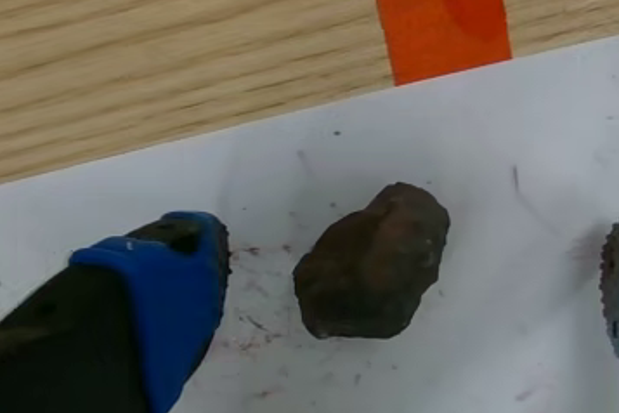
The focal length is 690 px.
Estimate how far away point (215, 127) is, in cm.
11.5
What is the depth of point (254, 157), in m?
0.116
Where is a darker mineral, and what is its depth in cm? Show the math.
Pixel: (363, 280)
Edge pixels: (311, 332), (439, 205)
Apparent size = √((439 - 311)² + (332 - 205)²) = 180 px
Actual size ≈ 3.0 cm
Depth = focal length · actual size / apparent size = 690 · 3.0 / 180 = 11.5 cm
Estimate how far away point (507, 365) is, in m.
0.129
